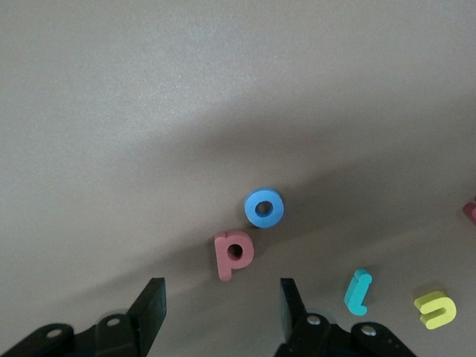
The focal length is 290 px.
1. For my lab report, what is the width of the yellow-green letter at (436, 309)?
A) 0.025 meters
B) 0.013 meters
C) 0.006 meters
A) 0.025 meters
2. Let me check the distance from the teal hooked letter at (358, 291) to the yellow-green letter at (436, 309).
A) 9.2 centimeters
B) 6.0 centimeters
B) 6.0 centimeters
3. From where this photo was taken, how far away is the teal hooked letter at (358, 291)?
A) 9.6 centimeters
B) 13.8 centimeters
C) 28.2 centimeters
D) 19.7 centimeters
D) 19.7 centimeters
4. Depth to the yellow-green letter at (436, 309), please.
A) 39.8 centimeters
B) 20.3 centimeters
B) 20.3 centimeters
